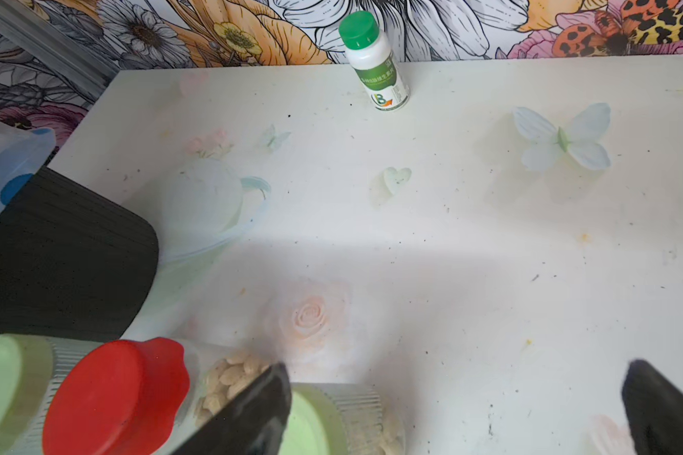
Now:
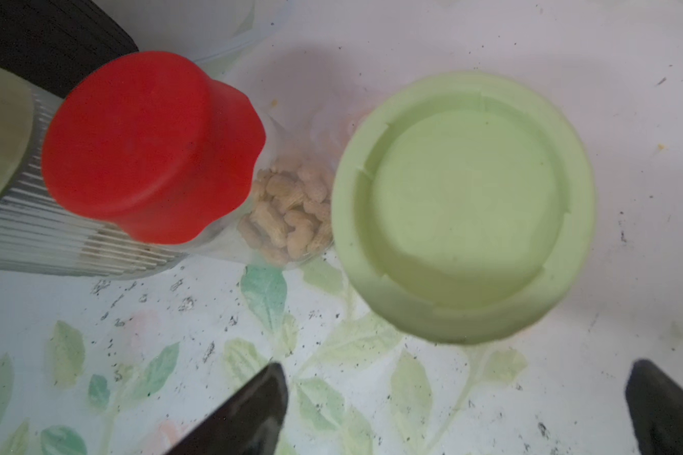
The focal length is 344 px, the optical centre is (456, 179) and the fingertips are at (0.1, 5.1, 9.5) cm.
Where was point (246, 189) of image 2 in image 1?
[170, 427]
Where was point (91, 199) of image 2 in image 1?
out of view
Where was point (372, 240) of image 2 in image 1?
out of view
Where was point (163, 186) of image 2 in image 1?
[105, 451]
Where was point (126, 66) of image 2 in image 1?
[101, 355]
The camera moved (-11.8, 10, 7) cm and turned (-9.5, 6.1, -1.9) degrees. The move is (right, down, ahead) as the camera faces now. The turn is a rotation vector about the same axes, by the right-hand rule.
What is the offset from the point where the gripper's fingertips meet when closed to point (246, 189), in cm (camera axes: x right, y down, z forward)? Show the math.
Match in image 1: (170, 427)
Lens distortion: small, but non-square pixels can throw off triangulation
Estimated depth ~ 14.5 cm
Right of the camera = (x - centre x) * depth / focal length = (246 - 456) * 14.5 / 344 = -8.9 cm
Down from the camera = (y - centre y) * depth / focal length = (189 - 179) * 14.5 / 344 = 0.4 cm
Offset = (right, down, depth) - fingertips = (-8.9, 0.4, 14.5) - (0.1, 5.1, 9.5) = (-9.0, -4.7, 5.0) cm
If I closed now, would that point be between the fingertips? no
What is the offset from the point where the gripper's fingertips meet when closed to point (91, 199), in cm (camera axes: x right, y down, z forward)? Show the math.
Match in image 1: out of view, so can't triangulate
Estimated depth ~ 11.9 cm
Right of the camera = (x - centre x) * depth / focal length = (91 - 456) * 11.9 / 344 = -12.6 cm
Down from the camera = (y - centre y) * depth / focal length = (199 - 179) * 11.9 / 344 = 0.7 cm
Offset = (right, down, depth) - fingertips = (-12.6, 0.7, 11.9) - (0.1, 5.1, 9.5) = (-12.7, -4.4, 2.4) cm
If I closed now, would that point be between the fingertips? no
